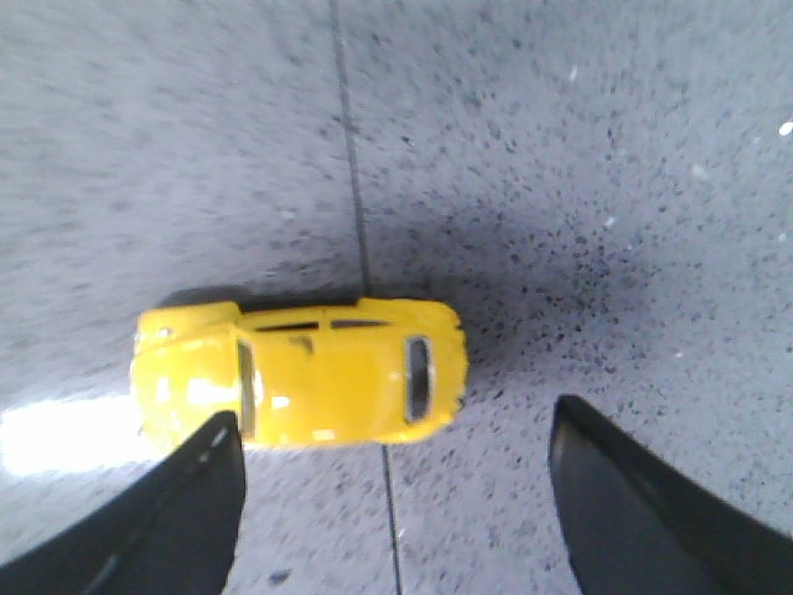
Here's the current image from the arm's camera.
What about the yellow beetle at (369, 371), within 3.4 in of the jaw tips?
yes
